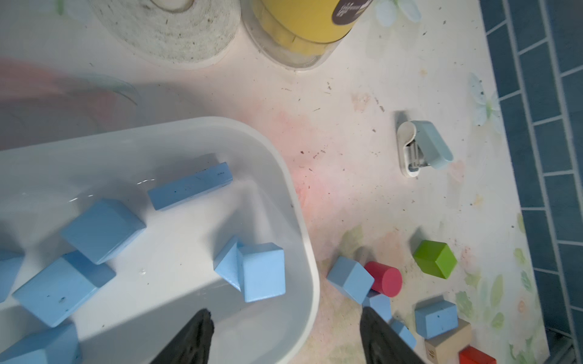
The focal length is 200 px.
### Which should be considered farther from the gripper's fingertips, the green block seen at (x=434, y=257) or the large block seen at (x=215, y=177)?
The green block

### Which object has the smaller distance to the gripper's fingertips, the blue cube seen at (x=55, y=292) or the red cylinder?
The blue cube

